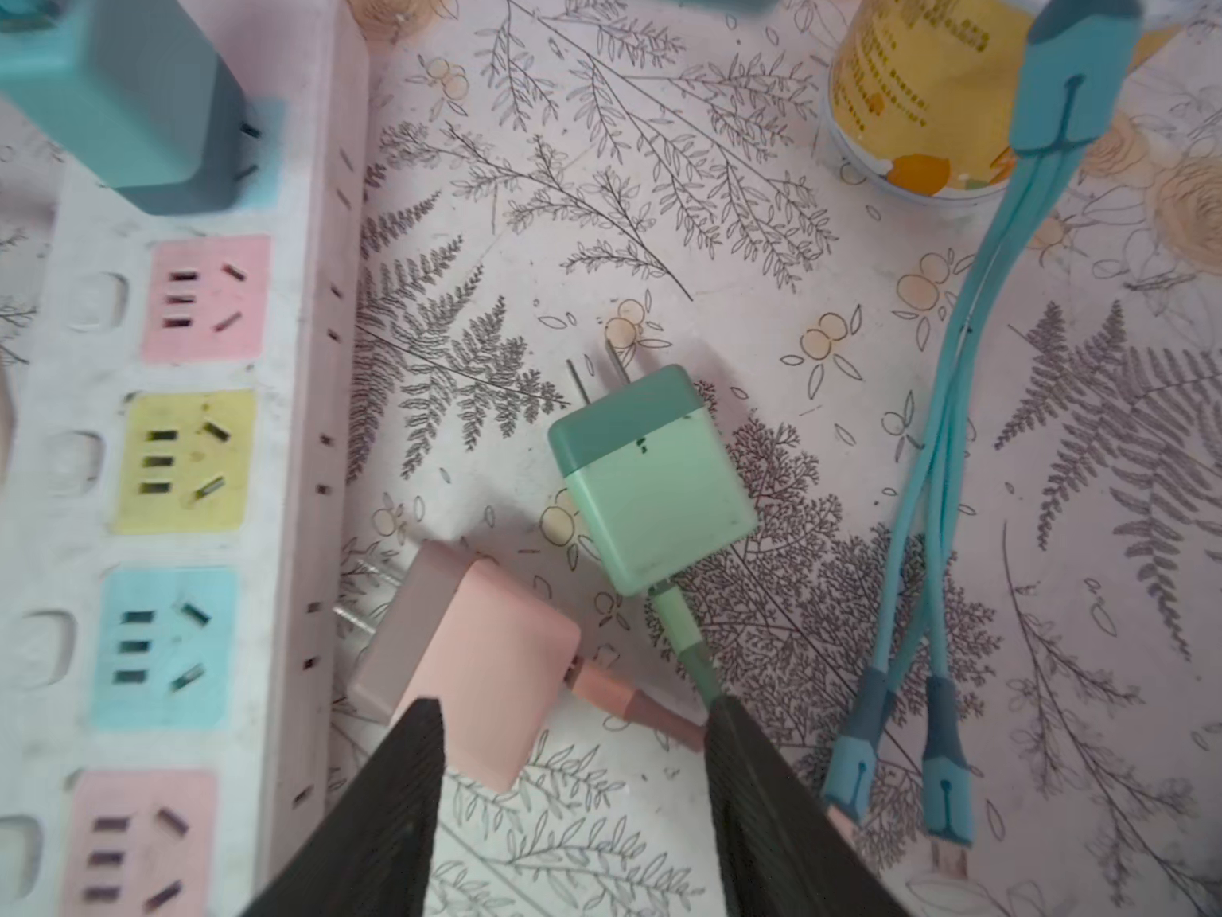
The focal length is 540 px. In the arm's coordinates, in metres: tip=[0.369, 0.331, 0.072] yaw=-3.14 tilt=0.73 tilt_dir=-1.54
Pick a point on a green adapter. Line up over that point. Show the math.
Green adapter: at (643, 461)
Where the gripper would land: (571, 693)
Error right in the image ~ 0.019 m
Error up in the image ~ 0.052 m
Image right, in the arm's axes = (cos(yaw), sin(yaw)) = (cos(-3.14), sin(-3.14)) = (-1.000, -0.002)
Image up, in the arm's axes = (-sin(yaw), cos(yaw)) = (0.002, -1.000)
Move = error right * image right + error up * image up = 0.019 * (-1.000, -0.002) + 0.052 * (0.002, -1.000) = (-0.019, -0.052) m
Goal = tip + move = (0.369, 0.331) + (-0.019, -0.052) = (0.350, 0.279) m
Length of the move = sqrt((-0.019)**2 + (-0.052)**2) = 0.055 m
Already lined up (within 0.02 m)? 0.055 >= 0.02, so no
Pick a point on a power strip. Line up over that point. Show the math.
Power strip: at (139, 782)
Where the gripper would land: (571, 693)
Error right in the image ~ -0.098 m
Error up in the image ~ -0.016 m
Image right, in the arm's axes = (cos(yaw), sin(yaw)) = (cos(-3.14), sin(-3.14)) = (-1.000, -0.002)
Image up, in the arm's axes = (-sin(yaw), cos(yaw)) = (0.002, -1.000)
Move = error right * image right + error up * image up = -0.098 * (-1.000, -0.002) + (-0.016) * (0.002, -1.000) = (0.098, 0.016) m
Goal = tip + move = (0.369, 0.331) + (0.098, 0.016) = (0.467, 0.347) m
Length of the move = sqrt(0.098**2 + 0.016**2) = 0.099 m
Already lined up (within 0.02 m)? 0.099 >= 0.02, so no
